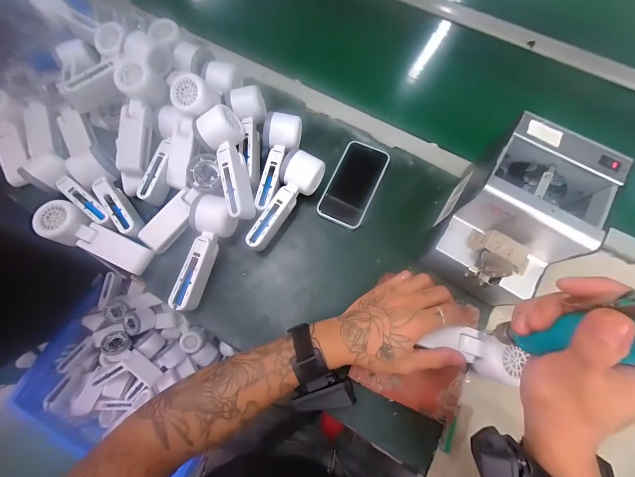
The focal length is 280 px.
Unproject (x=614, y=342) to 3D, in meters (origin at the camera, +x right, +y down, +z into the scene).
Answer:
(0.171, 0.060, 0.159)

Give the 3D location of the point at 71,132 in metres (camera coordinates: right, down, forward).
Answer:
(-0.395, -0.170, 0.441)

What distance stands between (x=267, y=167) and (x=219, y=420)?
32.6cm

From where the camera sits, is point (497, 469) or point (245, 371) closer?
point (497, 469)

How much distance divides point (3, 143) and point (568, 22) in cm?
121.9

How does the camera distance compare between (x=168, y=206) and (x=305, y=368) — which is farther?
(x=168, y=206)

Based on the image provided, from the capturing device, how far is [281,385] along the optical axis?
304 mm

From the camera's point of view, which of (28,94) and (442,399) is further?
(28,94)

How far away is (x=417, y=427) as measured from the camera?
34.9 cm

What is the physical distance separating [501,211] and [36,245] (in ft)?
2.660

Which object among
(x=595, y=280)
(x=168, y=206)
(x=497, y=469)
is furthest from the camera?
(x=168, y=206)

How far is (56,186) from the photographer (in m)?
0.397

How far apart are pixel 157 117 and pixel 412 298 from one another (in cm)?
44.8

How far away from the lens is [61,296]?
0.717m

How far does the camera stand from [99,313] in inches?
26.35

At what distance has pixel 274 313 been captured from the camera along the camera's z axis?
1.291 ft

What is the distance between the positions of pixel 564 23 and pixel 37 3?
44.63 inches

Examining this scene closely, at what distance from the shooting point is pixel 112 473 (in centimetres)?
24.1

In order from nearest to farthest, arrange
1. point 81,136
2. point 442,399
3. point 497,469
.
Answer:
point 497,469
point 442,399
point 81,136

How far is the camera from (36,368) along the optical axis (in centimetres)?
64.3

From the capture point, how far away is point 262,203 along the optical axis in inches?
16.01

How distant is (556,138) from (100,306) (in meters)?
0.906

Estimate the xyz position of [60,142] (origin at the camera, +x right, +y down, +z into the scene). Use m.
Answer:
(-0.404, -0.150, 0.432)
